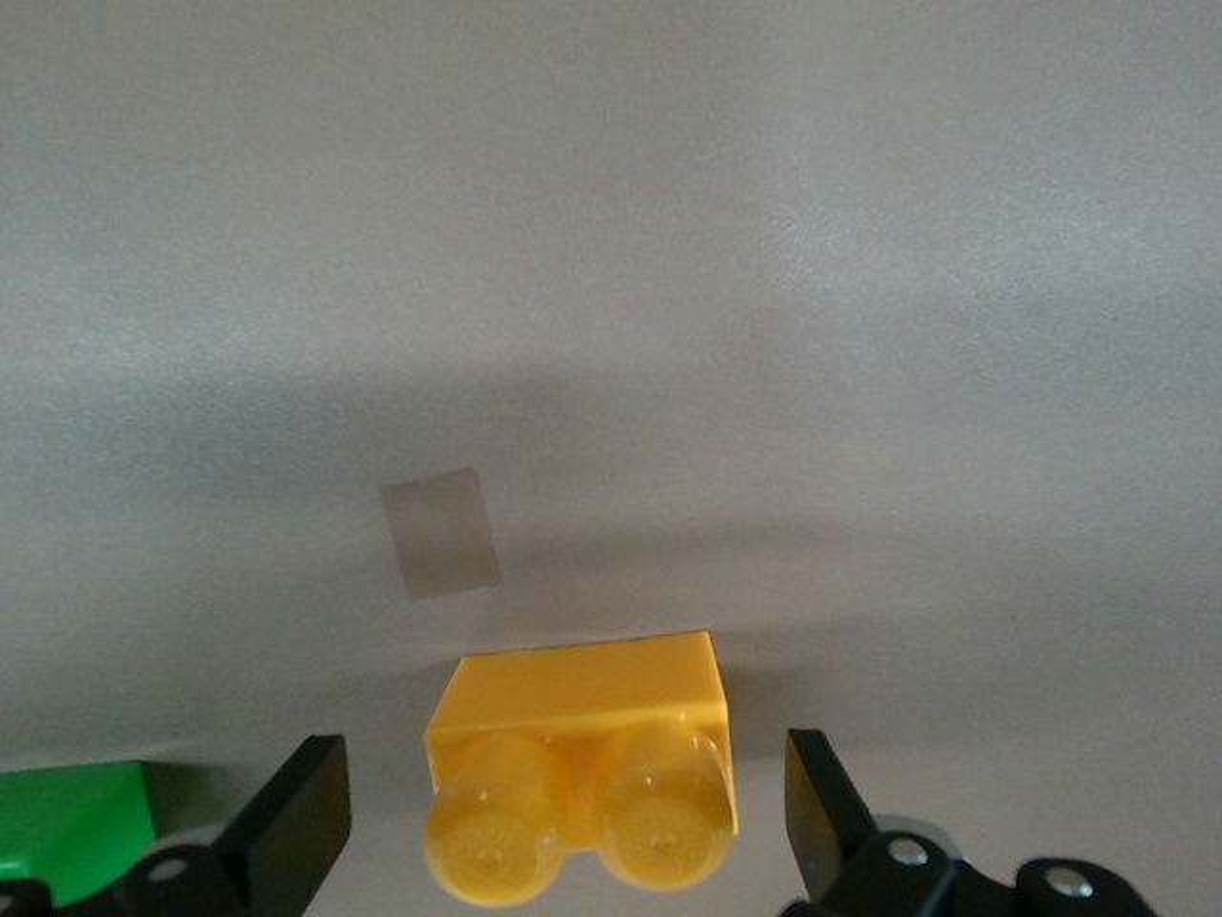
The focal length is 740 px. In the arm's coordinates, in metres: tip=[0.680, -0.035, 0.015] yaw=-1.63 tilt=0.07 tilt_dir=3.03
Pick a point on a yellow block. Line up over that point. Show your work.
Yellow block: pixel (592, 746)
Spot straight below the gripper: (570, 746)
Error right in the picture ≈ 0.005 m
Error up in the picture ≈ 0.005 m
Picture right, in the arm's axes = (cos(yaw), sin(yaw)) = (cos(-1.63), sin(-1.63)) = (-0.059, -0.998)
Picture up, in the arm's axes = (-sin(yaw), cos(yaw)) = (0.998, -0.059)
Move = error right · picture right + error up · picture up = 0.005 · (-0.059, -0.998) + 0.005 · (0.998, -0.059) = (0.005, -0.005) m
New position = tip + move = (0.680, -0.035) + (0.005, -0.005) = (0.685, -0.040) m
Distance to move = √(0.005² + (-0.005)²) = 0.007 m
Lined up before the move (within 0.02 m)? 0.007 < 0.02, so yes
